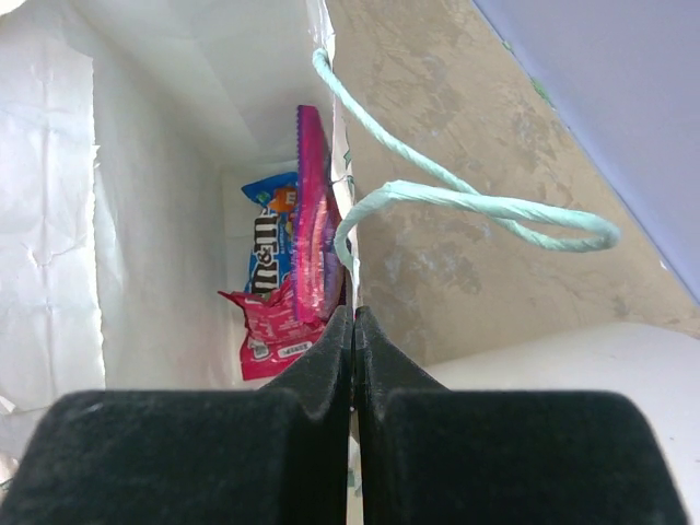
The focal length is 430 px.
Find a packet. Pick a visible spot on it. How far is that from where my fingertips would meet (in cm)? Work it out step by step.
Where the fingertips would meet: at (353, 314), depth ≈ 15.0 cm
Packet: at (273, 191), depth ≈ 38.5 cm
Ahead = object depth - fingertip depth = 38.5 - 15.0 = 23.5 cm
Right of the fingertips ≈ -7.3 cm
Down from the fingertips ≈ -8.4 cm
Distance = sqrt(ahead^2 + right^2 + down^2) = sqrt(23.5^2 + (-7.3)^2 + (-8.4)^2) = 26.0 cm
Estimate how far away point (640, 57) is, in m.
0.37
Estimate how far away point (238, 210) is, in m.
0.39
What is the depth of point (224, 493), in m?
0.03
